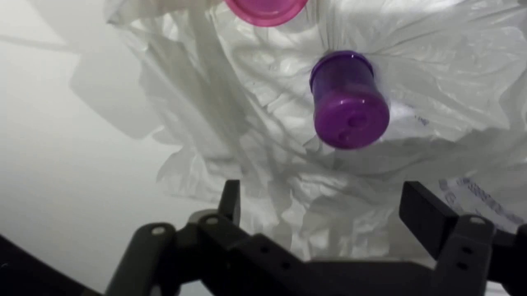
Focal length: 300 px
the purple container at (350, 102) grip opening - 4 cm
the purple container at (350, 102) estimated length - 7 cm
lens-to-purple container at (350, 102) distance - 18 cm
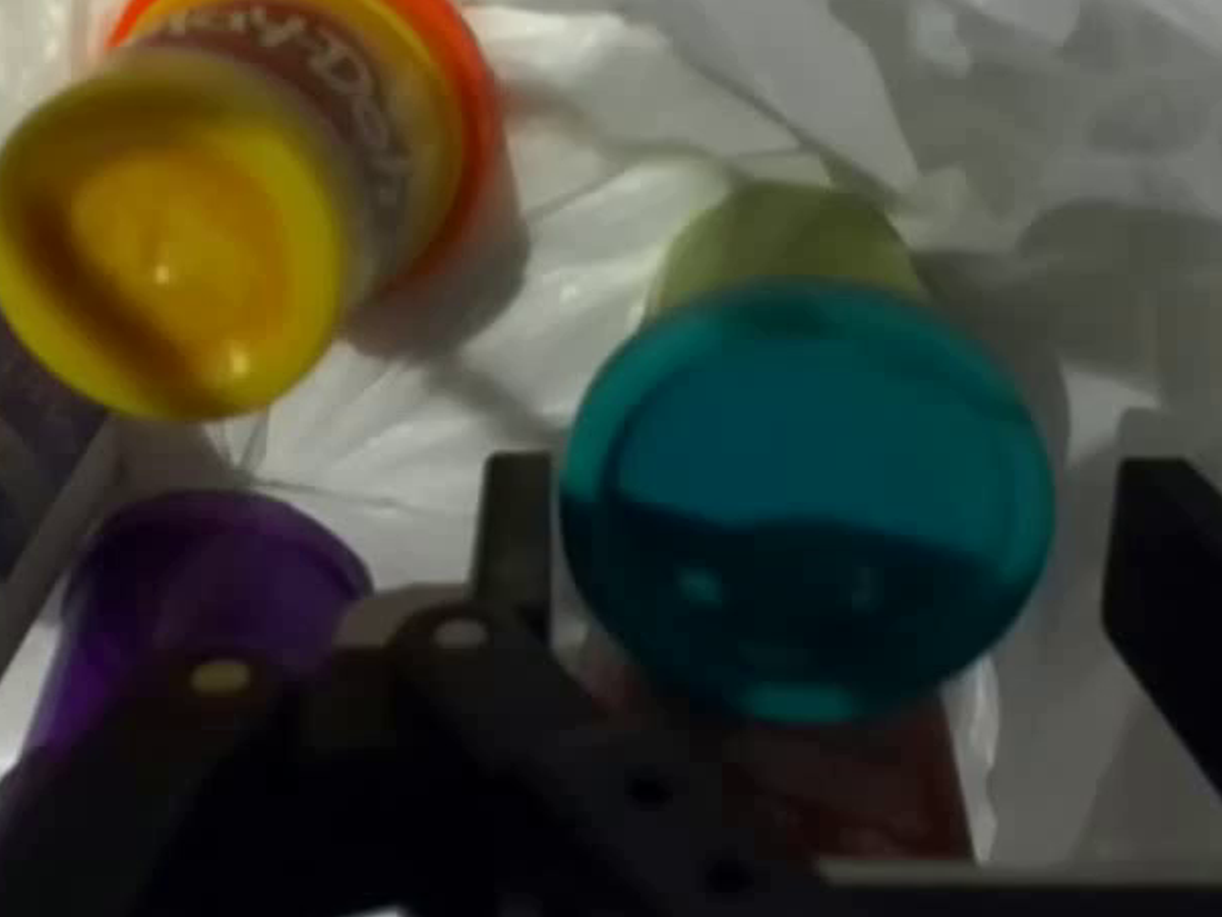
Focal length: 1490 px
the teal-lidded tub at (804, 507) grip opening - 5 cm
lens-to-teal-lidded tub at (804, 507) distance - 15 cm
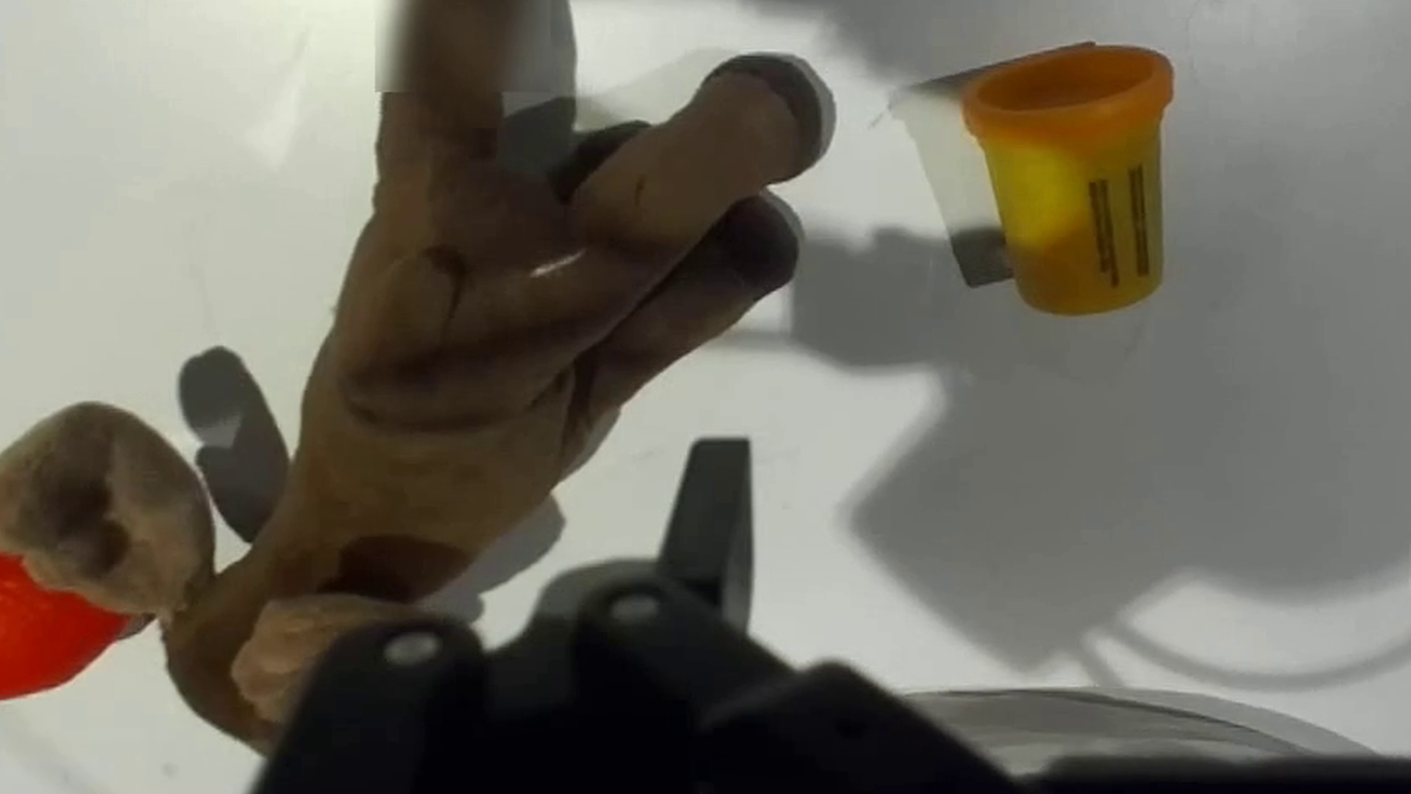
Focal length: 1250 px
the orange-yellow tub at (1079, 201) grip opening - 4 cm
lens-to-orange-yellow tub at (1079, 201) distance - 30 cm
